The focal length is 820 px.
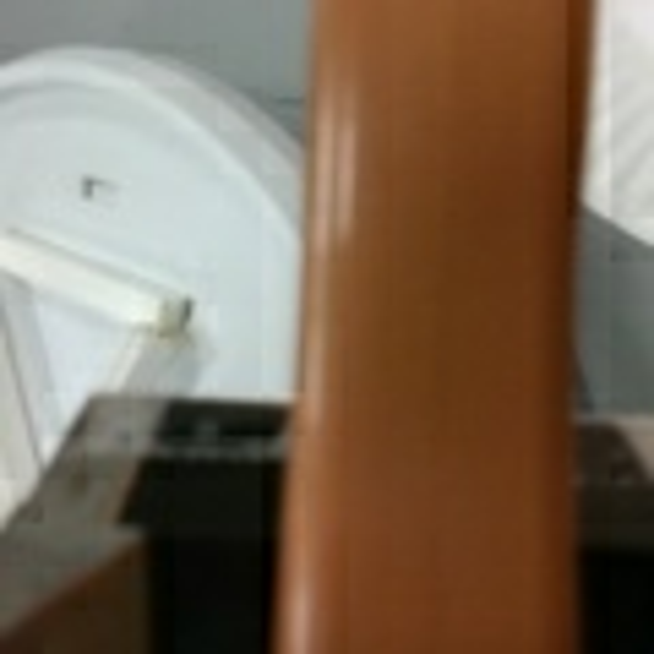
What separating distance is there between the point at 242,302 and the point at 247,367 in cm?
1.5

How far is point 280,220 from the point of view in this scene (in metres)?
0.175

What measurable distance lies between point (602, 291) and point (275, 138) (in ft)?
0.339

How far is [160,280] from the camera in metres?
0.211

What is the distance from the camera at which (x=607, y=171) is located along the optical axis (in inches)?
8.13

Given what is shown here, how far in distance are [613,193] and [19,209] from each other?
16.8cm

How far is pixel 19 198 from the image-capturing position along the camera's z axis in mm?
247

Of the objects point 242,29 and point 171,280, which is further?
point 242,29

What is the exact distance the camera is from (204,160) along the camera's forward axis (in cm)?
19.6

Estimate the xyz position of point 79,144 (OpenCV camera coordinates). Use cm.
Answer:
(-7.6, -5.7, 22.9)

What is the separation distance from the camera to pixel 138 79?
0.198 metres

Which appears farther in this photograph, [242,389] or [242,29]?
[242,29]

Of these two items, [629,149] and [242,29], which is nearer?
[629,149]

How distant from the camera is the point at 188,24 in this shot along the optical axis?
0.315 metres

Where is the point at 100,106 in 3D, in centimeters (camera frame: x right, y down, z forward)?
(-6.6, -6.5, 21.8)

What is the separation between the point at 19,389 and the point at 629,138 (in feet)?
0.598

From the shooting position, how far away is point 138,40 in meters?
0.330

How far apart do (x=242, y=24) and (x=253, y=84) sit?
0.071ft

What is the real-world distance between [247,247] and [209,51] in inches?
6.05

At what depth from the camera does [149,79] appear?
7.79 inches

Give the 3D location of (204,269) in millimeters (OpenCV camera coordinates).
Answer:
(-36, -20, 200)
